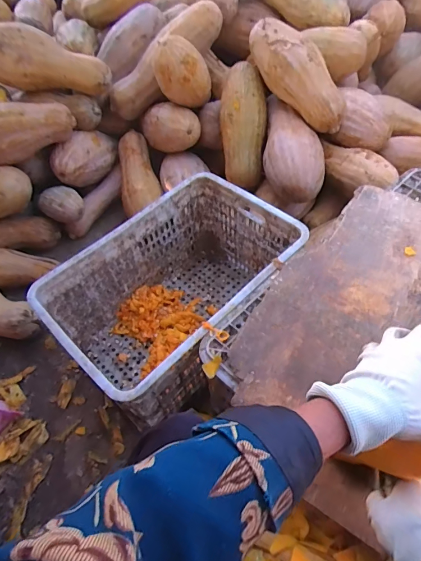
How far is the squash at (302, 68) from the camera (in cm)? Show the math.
Opposite edges: (250, 30), (342, 112)
Real span: about 33.1 cm
Span in pixels = sqrt((342 - 250)^2 + (112 - 30)^2) = 123 px
Focal length: about 370 px
Distance from the camera = focal length * real span / span in pixels = 370 * 33.1 / 123 = 99.6 cm
